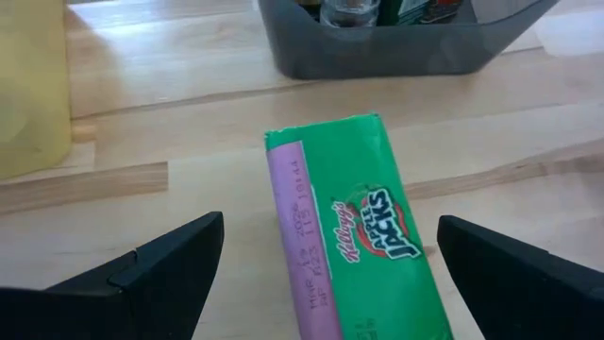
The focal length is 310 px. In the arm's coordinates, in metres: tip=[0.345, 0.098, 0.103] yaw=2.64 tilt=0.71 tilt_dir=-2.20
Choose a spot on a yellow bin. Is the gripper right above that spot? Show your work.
Yellow bin: at (34, 93)
Where the gripper would land: (332, 226)
Offset right in the picture ~ -0.182 m
Offset up in the picture ~ 0.101 m
Picture right, in the arm's axes = (cos(yaw), sin(yaw)) = (cos(2.64), sin(2.64)) = (-0.877, 0.481)
Picture up, in the arm's axes = (-sin(yaw), cos(yaw)) = (-0.481, -0.877)
Move = offset right * picture right + offset up * picture up = -0.182 * (-0.877, 0.481) + 0.101 * (-0.481, -0.877) = (0.111, -0.176) m
New position = tip + move = (0.345, 0.098) + (0.111, -0.176) = (0.456, -0.078) m
Distance to move = sqrt(0.111**2 + (-0.176)**2) = 0.208 m
Lined up (within 0.02 m)? 0.208 >= 0.02, so no
